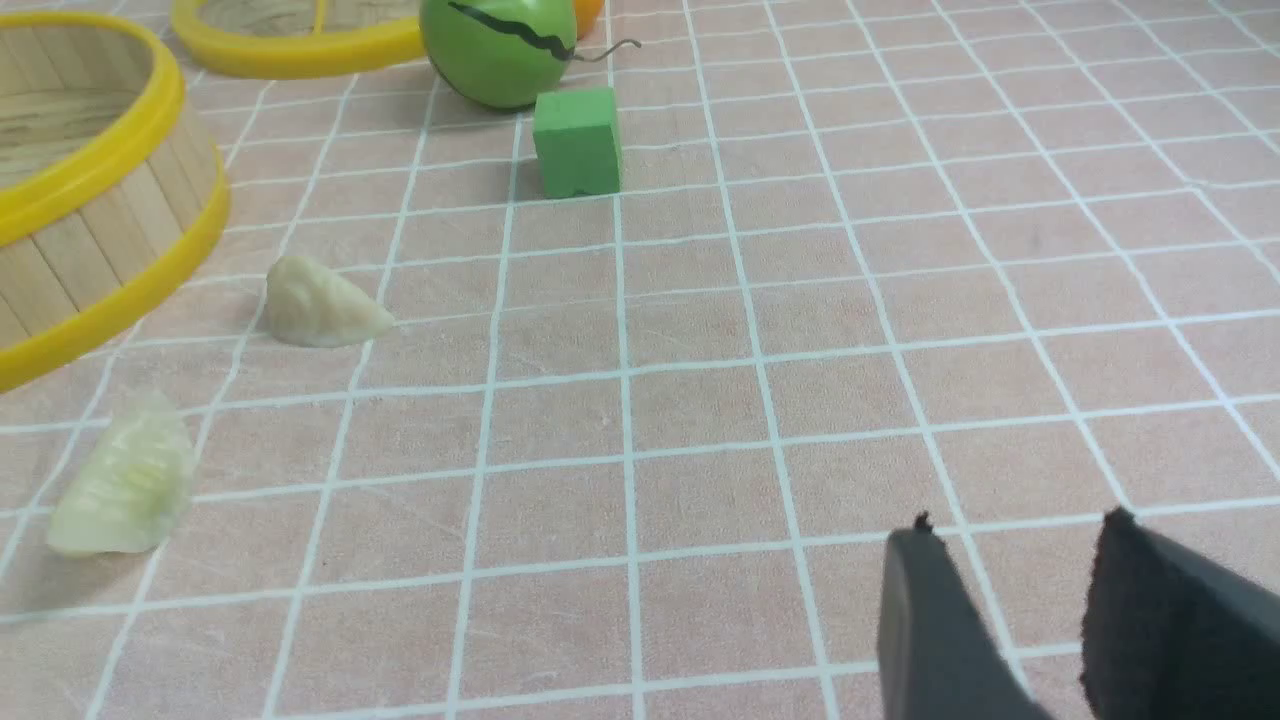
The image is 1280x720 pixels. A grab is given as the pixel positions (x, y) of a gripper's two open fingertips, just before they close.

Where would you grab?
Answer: [[44, 501], [248, 489]]

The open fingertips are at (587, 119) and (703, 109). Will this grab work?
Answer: No

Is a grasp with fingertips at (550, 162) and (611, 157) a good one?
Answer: No

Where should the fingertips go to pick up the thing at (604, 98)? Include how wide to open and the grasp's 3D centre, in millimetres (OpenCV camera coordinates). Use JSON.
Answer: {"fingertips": [[519, 164], [643, 155]], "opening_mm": 56, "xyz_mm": [-35, -98, 411]}

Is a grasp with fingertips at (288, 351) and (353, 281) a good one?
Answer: Yes

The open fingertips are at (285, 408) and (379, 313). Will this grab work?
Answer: No

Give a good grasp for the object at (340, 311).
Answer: [[289, 371], [347, 261]]

